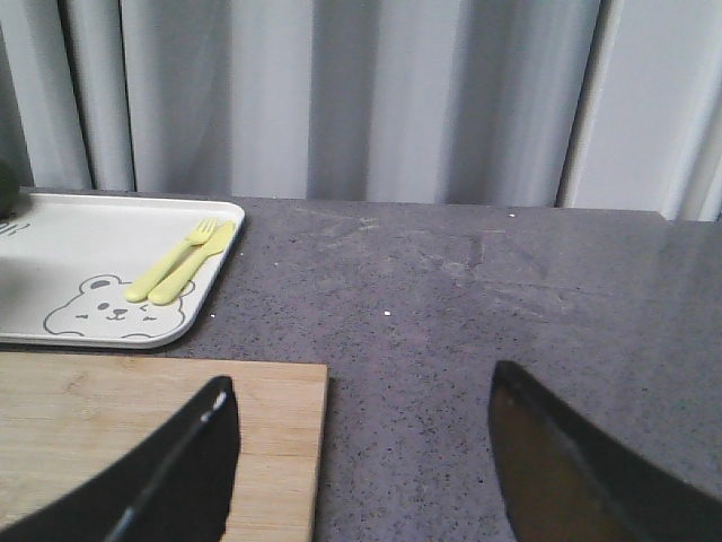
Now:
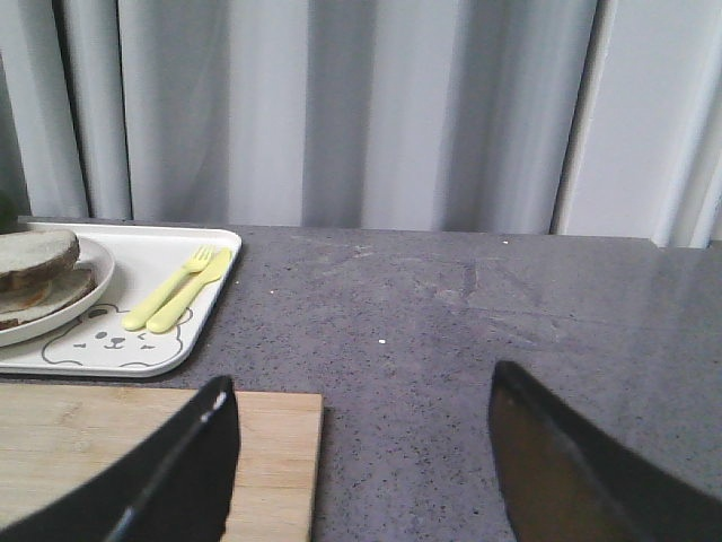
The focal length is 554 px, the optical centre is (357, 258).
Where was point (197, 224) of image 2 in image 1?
[200, 196]
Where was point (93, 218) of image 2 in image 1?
[96, 189]
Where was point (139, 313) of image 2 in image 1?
[141, 285]
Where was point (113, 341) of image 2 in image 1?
[115, 312]
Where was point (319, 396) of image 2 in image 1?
[324, 367]
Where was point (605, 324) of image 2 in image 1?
[612, 297]
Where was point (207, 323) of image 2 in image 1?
[209, 295]
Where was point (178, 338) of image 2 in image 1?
[180, 310]
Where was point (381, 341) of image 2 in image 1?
[386, 313]
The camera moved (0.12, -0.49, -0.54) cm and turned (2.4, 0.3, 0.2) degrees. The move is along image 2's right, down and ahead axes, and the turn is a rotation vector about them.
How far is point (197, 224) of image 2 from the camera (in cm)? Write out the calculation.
In image 1: (200, 196)
Lens distortion: small
With the camera's turn undone = (200, 196) rotated by (-2.4, -0.3, -0.2) degrees = (197, 220)
Parallax in y = 220 - 224 = -4 px, too small to triangulate
Depth ≈ 73.9 cm
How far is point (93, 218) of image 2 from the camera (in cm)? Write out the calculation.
In image 1: (96, 189)
Lens distortion: small
With the camera's turn undone = (96, 189) rotated by (-2.4, -0.3, -0.2) degrees = (93, 213)
Parallax in y = 213 - 218 = -5 px, too small to triangulate
Depth ≈ 73.7 cm
